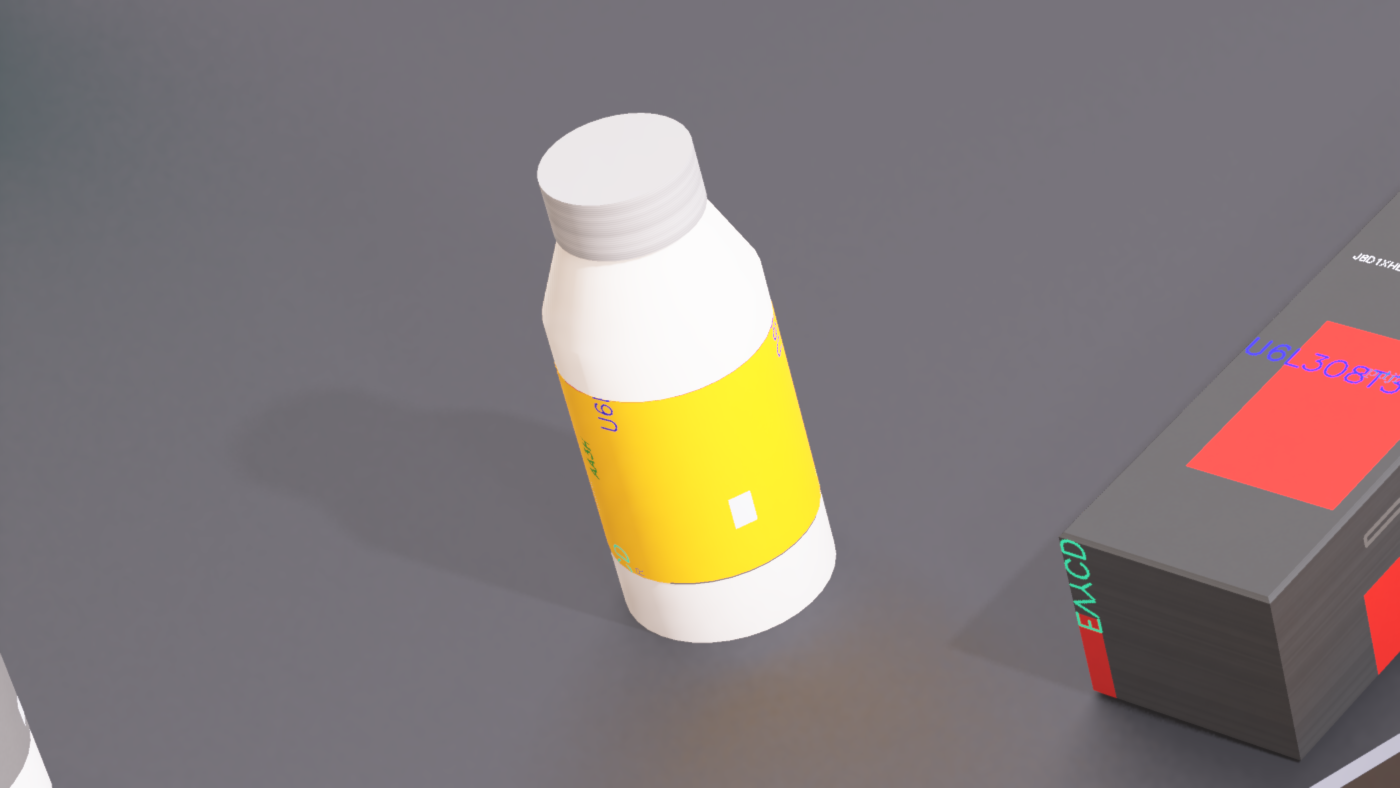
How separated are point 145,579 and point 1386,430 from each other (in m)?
0.271

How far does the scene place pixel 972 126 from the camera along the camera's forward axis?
1.099m

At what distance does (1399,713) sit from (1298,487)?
46 mm

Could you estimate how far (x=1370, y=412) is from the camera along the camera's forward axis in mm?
921

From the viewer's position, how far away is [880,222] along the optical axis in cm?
107.7

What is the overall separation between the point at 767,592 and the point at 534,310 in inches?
5.29

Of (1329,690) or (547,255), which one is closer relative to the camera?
(1329,690)

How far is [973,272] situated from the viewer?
1.054 meters

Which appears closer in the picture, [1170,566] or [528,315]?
[1170,566]

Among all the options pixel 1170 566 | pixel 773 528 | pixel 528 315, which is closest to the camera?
pixel 1170 566

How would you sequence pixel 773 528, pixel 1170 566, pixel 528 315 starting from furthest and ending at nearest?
1. pixel 528 315
2. pixel 773 528
3. pixel 1170 566

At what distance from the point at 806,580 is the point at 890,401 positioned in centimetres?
6.4

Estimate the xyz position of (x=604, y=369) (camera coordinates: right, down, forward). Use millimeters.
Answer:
(-18, -5, 936)

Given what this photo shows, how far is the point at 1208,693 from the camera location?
0.912 meters

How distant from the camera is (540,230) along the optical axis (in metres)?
1.104

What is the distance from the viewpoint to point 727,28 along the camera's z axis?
1154mm

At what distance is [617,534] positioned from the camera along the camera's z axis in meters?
0.967

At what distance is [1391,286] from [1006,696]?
10.9cm

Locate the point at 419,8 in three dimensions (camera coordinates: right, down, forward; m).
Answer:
(-0.068, -0.093, 1.193)

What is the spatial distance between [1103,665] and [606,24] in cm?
29.4

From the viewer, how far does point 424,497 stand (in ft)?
3.388

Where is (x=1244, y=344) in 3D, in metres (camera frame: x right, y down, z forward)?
(0.112, -0.010, 1.012)
